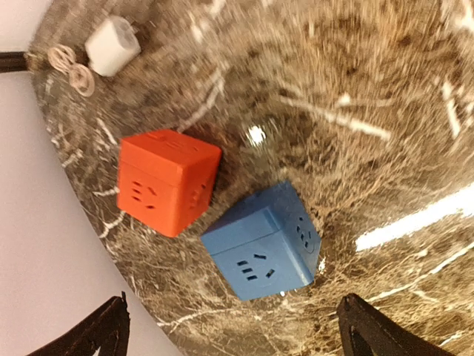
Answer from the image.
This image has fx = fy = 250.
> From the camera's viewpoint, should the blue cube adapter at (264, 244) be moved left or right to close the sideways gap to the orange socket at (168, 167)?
left
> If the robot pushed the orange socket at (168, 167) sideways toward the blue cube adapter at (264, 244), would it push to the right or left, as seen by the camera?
right
